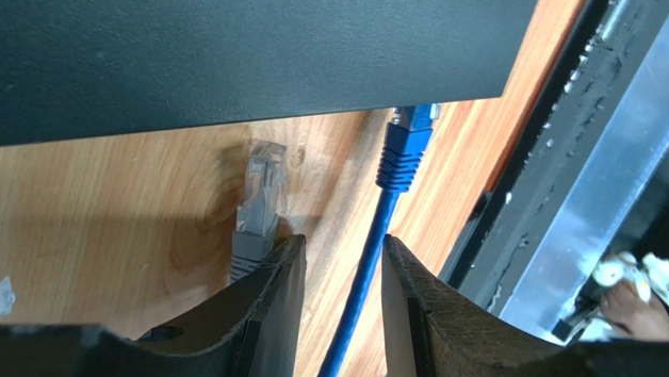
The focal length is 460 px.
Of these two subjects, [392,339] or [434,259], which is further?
[434,259]

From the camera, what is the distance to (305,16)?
0.079m

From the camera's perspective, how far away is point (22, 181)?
8.5 cm

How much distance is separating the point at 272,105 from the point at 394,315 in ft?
0.198

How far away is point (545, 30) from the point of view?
0.684 feet

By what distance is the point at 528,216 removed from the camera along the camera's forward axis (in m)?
0.320

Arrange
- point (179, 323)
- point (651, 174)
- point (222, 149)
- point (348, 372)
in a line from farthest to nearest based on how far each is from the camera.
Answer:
1. point (651, 174)
2. point (348, 372)
3. point (222, 149)
4. point (179, 323)

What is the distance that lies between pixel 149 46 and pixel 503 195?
0.825 ft

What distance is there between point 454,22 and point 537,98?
16.3 cm

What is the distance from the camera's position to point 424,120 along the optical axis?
0.454 feet

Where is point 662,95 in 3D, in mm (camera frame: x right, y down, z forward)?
(328, -93, 451)

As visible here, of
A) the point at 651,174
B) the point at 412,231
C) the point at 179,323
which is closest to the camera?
the point at 179,323

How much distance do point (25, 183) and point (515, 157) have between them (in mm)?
250

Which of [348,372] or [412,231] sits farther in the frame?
[348,372]

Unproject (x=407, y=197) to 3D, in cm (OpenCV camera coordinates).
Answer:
(3.0, 0.4, 19.1)

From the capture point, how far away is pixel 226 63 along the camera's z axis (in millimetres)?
73

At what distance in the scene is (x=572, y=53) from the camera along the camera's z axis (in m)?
0.249

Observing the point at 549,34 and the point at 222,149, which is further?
the point at 549,34

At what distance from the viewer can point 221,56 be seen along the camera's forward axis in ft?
0.235

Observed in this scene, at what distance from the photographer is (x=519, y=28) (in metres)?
0.135

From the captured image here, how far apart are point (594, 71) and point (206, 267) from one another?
0.262 m

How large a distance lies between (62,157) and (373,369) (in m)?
0.217

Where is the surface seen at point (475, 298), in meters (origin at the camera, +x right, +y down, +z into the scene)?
(0.100, 0.078, 0.322)
